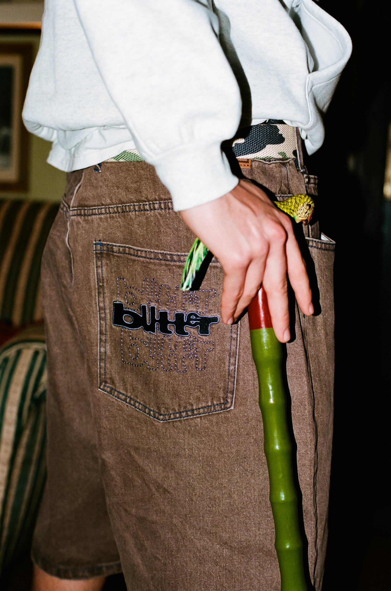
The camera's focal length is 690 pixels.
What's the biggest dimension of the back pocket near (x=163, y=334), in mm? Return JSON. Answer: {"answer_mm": 237}
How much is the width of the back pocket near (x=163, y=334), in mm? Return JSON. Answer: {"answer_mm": 168}
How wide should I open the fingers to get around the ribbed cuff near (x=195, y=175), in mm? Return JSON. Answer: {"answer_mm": 84}
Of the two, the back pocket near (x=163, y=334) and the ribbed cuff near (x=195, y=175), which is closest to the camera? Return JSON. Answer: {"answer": "ribbed cuff"}
